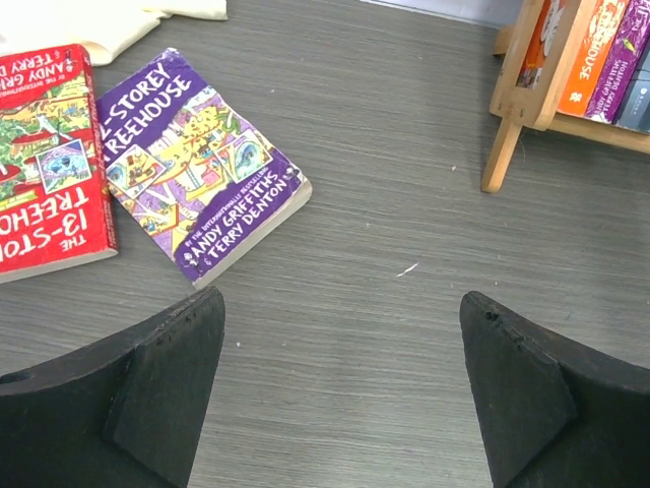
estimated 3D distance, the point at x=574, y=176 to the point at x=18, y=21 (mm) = 569
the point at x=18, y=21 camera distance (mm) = 426
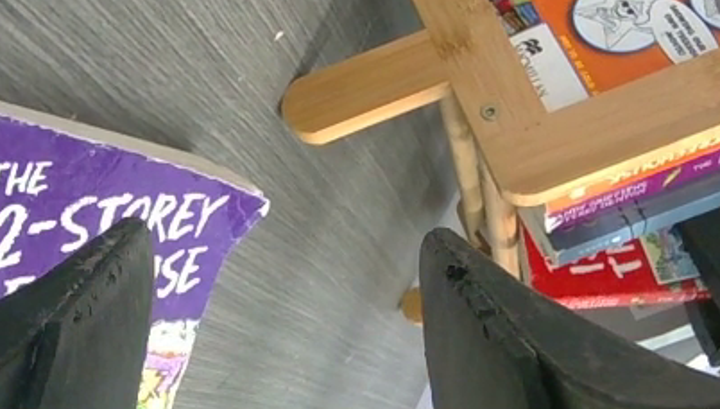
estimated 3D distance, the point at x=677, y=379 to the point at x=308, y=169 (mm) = 319
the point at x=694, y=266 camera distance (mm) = 421
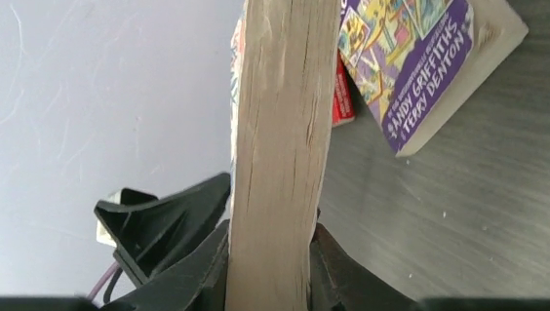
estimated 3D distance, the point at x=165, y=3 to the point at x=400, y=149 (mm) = 379
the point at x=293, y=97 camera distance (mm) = 135
